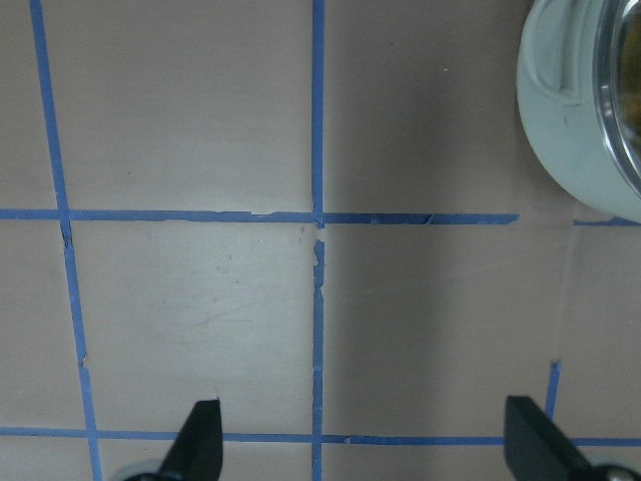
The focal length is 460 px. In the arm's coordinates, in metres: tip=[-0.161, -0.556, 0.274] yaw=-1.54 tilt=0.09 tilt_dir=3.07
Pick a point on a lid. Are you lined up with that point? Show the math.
Lid: at (617, 54)
Where the gripper would land: (341, 241)
Offset right in the image ≈ 0.162 m
Offset up in the image ≈ 0.137 m
Image right, in the arm's axes = (cos(yaw), sin(yaw)) = (cos(-1.54), sin(-1.54)) = (0.031, -1.000)
Image up, in the arm's axes = (-sin(yaw), cos(yaw)) = (1.000, 0.031)
Move = offset right × image right + offset up × image up = 0.162 × (0.031, -1.000) + 0.137 × (1.000, 0.031) = (0.142, -0.158) m
New position = tip + move = (-0.161, -0.556) + (0.142, -0.158) = (-0.019, -0.714) m
Length of the move = √(0.142² + (-0.158)²) = 0.212 m
Lined up (within 0.02 m)? 0.212 ≥ 0.02, so no
